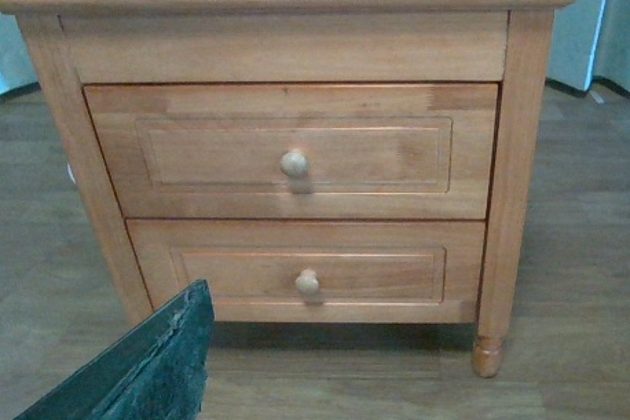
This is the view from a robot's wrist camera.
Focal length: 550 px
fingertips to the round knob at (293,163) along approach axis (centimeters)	35.9
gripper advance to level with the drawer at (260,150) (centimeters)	37.2
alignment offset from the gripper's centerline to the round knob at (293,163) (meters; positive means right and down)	-0.090, 0.175
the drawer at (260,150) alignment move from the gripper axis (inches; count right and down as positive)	-4.8, 6.6
